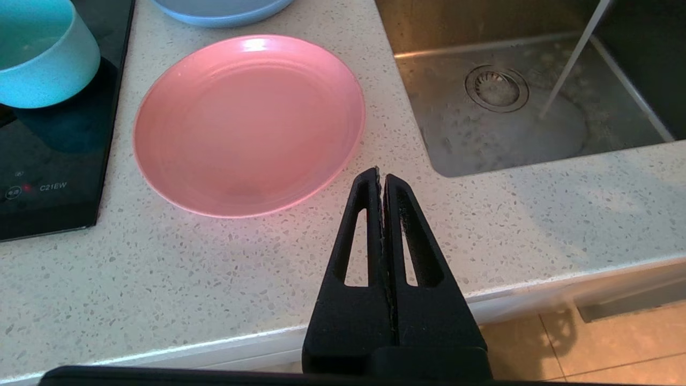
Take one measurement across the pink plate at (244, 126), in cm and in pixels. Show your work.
Real span ≈ 20.5 cm
Edges: (132, 143), (365, 109)
Span in the image = √((365 - 132)² + (143 - 109)²) = 235 px
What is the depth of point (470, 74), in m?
0.65
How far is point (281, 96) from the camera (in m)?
0.35
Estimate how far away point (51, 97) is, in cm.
34.1
